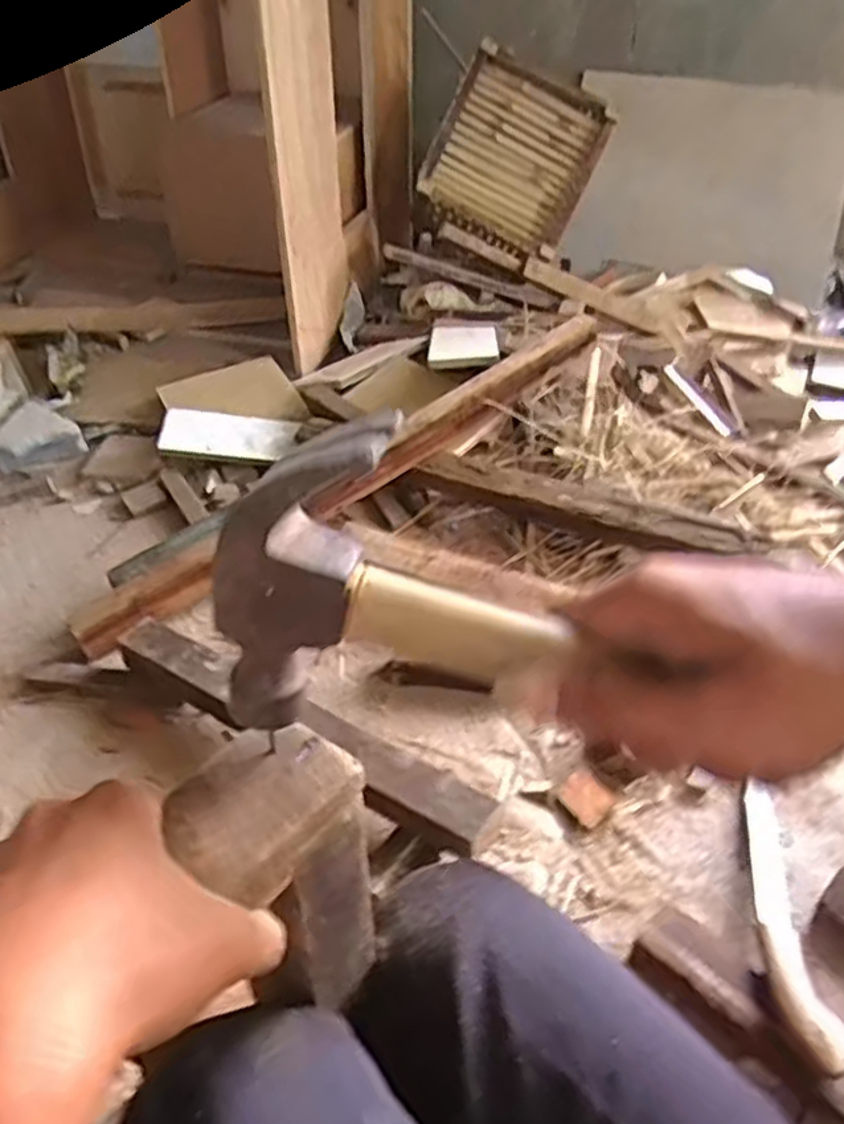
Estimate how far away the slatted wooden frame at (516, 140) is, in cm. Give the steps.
Endpoints: (600, 100), (514, 270)
Actual size ~ 38.8 cm
Size in the image = sqrt((600 - 514)**2 + (270 - 100)**2) = 191 px
Focal length ~ 850 px
Depth = focal length * actual size / size in the image = 850 * 38.8 / 191 = 172.7 cm
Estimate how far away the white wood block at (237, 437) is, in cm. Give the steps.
Endpoints: (160, 427), (297, 445)
Actual size ~ 23.4 cm
Size in the image = sqrt((297 - 160)**2 + (445 - 427)**2) = 138 px
Depth = focal length * actual size / size in the image = 850 * 23.4 / 138 = 144.1 cm
